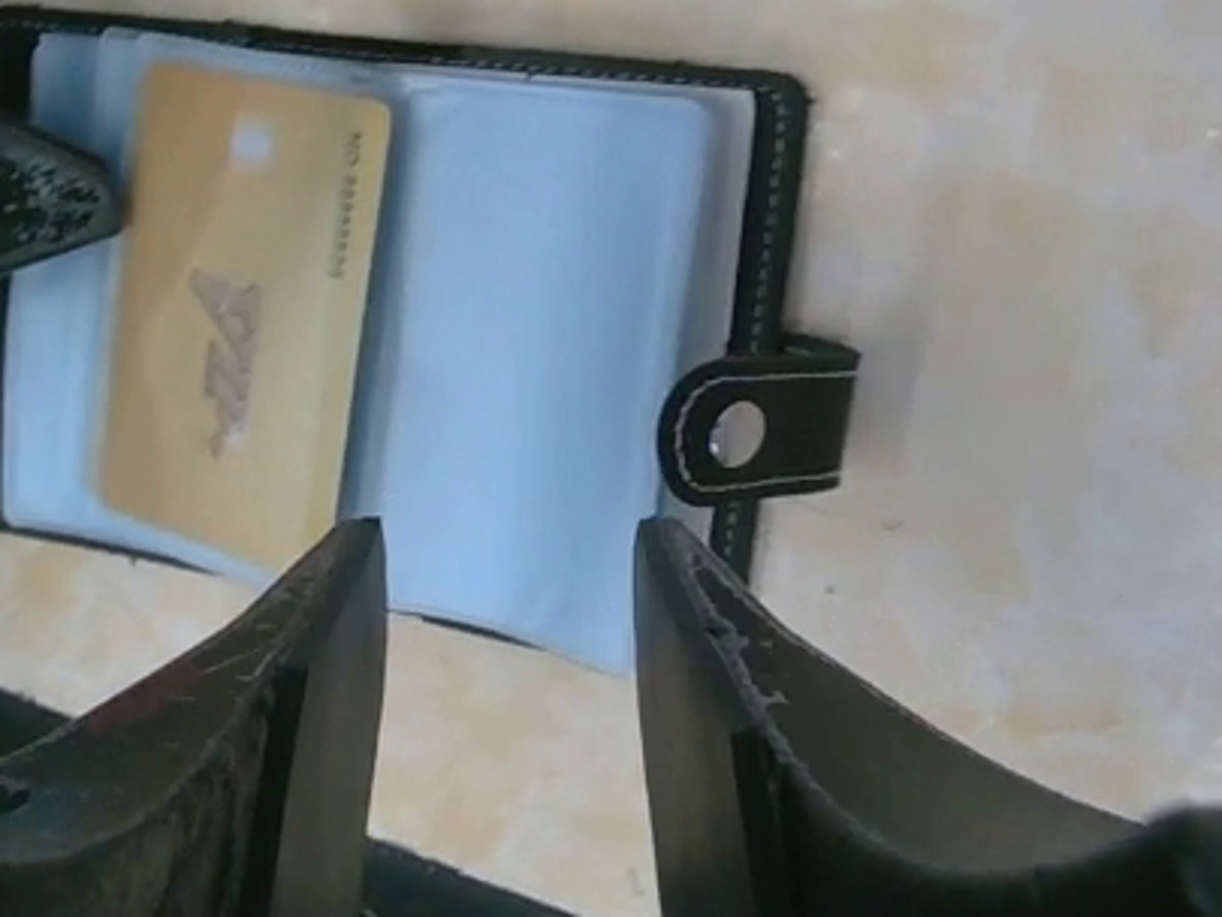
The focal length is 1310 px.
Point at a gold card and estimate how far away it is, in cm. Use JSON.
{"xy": [254, 179], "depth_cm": 22.6}
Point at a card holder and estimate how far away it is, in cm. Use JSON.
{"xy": [583, 354], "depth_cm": 21.8}
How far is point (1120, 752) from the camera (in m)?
0.21
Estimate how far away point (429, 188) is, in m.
0.22
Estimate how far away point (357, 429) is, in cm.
23.3
